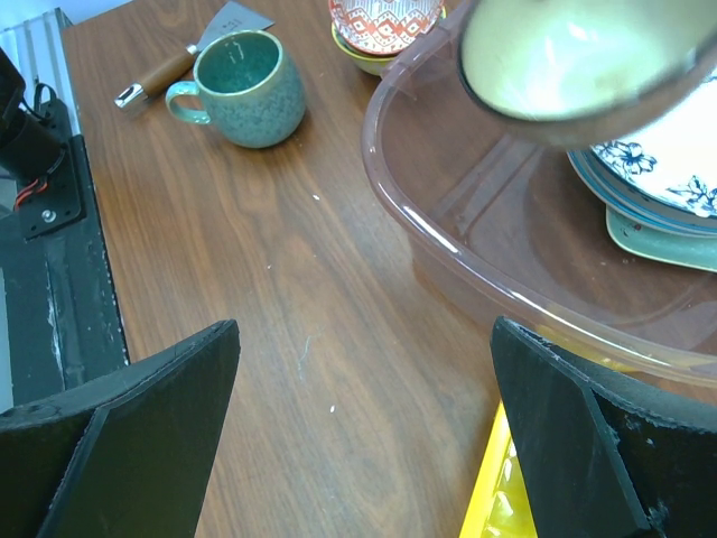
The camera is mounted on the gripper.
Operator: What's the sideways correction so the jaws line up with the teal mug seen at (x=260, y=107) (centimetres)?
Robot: left by 10.4cm
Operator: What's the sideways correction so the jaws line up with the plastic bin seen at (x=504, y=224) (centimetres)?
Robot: right by 13.2cm
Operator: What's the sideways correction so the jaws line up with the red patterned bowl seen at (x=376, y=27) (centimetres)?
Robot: right by 1.1cm
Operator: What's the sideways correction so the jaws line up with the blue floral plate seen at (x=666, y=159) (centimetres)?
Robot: right by 23.7cm
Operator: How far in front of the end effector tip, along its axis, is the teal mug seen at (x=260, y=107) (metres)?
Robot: 0.319m
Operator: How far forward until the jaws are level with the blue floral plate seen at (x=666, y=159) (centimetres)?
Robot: 20.8cm
